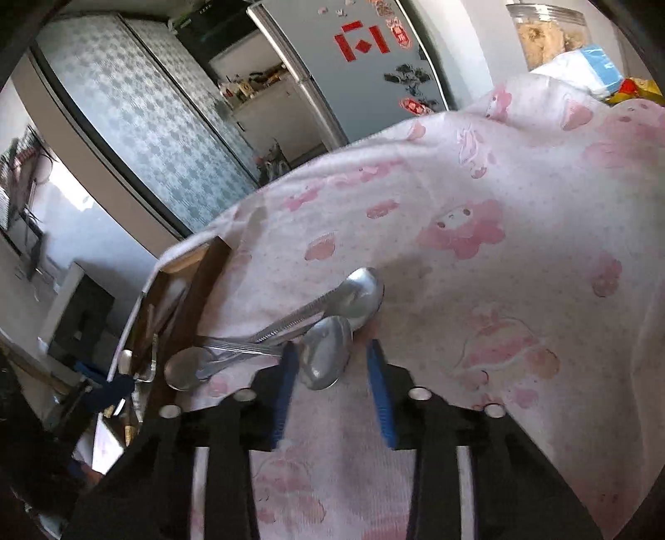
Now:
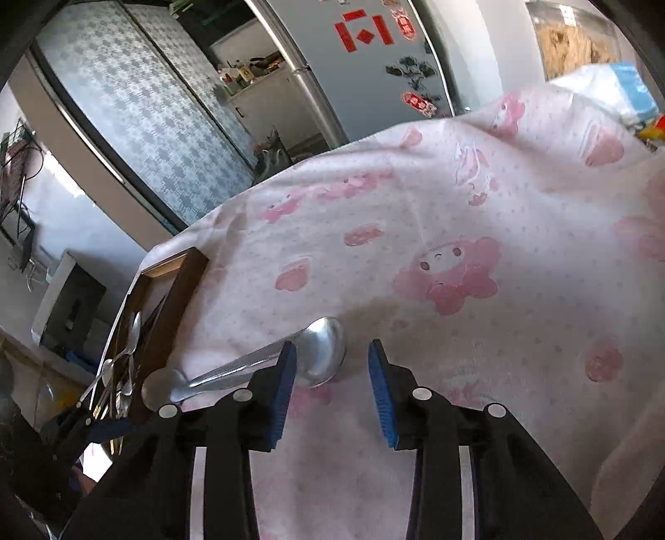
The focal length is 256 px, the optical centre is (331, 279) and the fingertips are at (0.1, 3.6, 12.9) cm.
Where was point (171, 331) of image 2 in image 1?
[196, 314]
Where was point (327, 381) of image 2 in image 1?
[369, 321]
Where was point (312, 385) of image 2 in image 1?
[356, 326]
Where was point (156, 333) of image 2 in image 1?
[179, 318]
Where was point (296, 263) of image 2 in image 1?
[323, 237]
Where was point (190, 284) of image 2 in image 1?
[213, 272]
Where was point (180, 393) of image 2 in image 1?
[207, 369]
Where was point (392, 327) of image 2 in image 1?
[419, 273]
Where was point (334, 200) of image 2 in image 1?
[352, 185]
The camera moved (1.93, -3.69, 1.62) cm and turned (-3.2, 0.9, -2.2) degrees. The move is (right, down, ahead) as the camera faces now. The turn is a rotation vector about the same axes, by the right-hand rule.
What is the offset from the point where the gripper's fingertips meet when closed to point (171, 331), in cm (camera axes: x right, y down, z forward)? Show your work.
In image 1: (196, 314)
Lens distortion: too large to triangulate
Estimated depth ≈ 23.0 cm
Right of the camera ≈ -17.0 cm
Down from the camera ≈ 5.5 cm
From the fingertips = (right, down, depth) − fingertips = (-17.0, 5.5, 23.0) − (0.1, 3.6, 12.9) = (-17.1, 1.9, 10.1) cm
If I closed now, would that point be between the fingertips? no
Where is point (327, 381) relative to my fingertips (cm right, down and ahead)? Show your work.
In image 1: (369, 321)
Lens distortion: small
Without the rotation = (369, 321) rotated by (3.2, -0.9, 2.2) degrees = (363, 308)
Shift in y = 308 − 381 = -73 px
Pixels from centre = 308 − 279 = 29 px
Depth = (focal length × move down − pixels from centre × move ahead) / shift = (256 × (-3.69) − 29 × 1.62) / (-73) = (-944.64 − 46.98) / (-73) = -991.62 / (-73) = 13.6 cm
Right of the camera ≈ -0.2 cm
Down from the camera ≈ 5.7 cm
From the fingertips = (right, down, depth) − fingertips = (-0.2, 5.7, 13.6) − (0.1, 3.6, 12.9) = (-0.3, 2.1, 0.7) cm
If I closed now, would that point be between the fingertips? no
